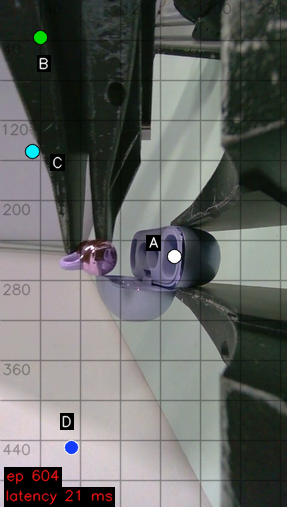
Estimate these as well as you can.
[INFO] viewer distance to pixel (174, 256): 11.3 centimeters
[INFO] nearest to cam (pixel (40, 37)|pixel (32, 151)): pixel (40, 37)
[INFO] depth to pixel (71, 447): 47.8 centimeters
